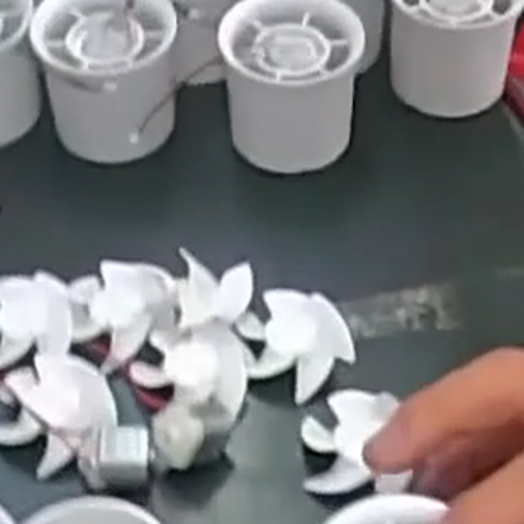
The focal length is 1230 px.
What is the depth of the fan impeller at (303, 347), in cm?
44.0
